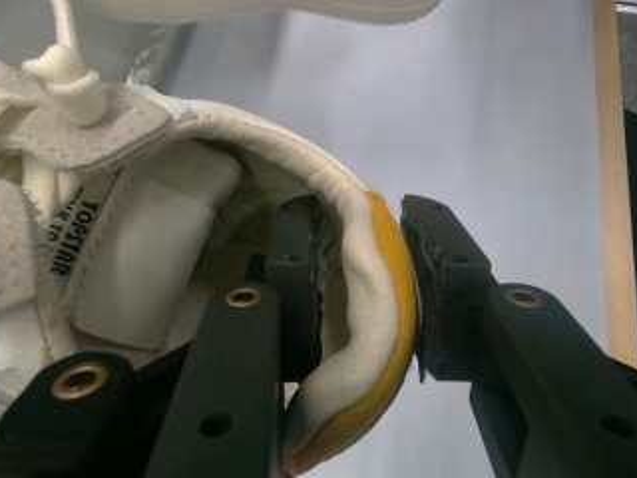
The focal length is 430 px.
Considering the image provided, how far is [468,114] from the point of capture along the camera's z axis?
0.815 feet

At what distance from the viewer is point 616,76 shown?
0.26 meters

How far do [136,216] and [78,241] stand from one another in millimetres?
13

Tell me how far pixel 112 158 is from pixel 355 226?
50 mm

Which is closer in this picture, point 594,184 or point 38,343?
point 38,343

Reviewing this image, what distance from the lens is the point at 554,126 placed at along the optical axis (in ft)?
0.80

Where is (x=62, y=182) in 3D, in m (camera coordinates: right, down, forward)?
(-0.052, -0.012, 0.090)

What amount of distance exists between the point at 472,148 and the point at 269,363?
21.4 cm

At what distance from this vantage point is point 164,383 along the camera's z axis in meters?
0.07

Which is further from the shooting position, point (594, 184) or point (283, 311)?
point (594, 184)

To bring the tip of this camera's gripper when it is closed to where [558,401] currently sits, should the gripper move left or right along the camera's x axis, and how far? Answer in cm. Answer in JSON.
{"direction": "right", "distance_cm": 2.1}

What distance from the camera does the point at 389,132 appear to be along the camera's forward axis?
0.25 m

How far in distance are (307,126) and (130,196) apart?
0.17 metres

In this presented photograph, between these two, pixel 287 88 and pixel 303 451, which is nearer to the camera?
pixel 303 451

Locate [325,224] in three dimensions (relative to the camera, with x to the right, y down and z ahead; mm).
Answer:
(2, -3, 100)

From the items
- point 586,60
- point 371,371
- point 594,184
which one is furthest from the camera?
point 586,60

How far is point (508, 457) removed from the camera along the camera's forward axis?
0.07 meters

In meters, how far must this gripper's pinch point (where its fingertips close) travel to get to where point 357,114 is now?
0.16

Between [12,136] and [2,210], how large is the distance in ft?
0.05

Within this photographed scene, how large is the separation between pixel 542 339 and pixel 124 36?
11.98 inches

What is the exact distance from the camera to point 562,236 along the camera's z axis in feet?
0.72

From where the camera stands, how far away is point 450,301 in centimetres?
7.8

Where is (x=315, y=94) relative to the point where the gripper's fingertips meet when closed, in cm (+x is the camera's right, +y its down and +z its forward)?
(-1.0, -8.2, 15.1)

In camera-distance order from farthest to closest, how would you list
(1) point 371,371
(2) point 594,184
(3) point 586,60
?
(3) point 586,60 > (2) point 594,184 > (1) point 371,371

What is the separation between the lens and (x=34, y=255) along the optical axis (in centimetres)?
7.8

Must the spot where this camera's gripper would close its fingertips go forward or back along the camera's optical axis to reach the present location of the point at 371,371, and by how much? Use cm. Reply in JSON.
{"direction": "back", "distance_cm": 3.4}

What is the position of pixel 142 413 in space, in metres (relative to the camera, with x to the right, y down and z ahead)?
(-0.026, 0.026, 0.064)
